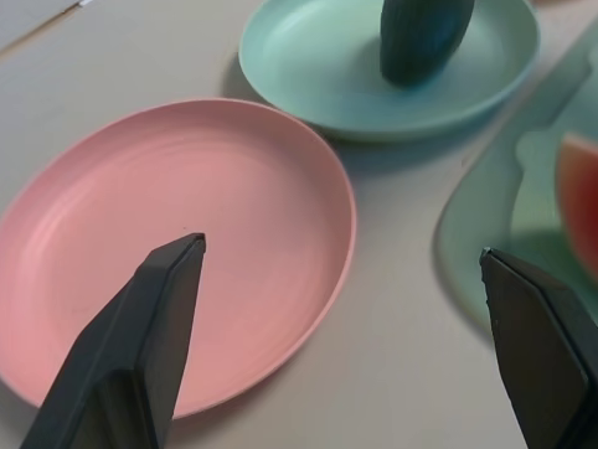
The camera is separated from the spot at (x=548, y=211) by 0.228 m.
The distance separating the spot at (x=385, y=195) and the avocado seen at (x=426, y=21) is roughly 0.102 m.
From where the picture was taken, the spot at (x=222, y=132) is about 0.291 m away.
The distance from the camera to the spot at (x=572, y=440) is 0.084 m.
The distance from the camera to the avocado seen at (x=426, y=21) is 0.271 m.
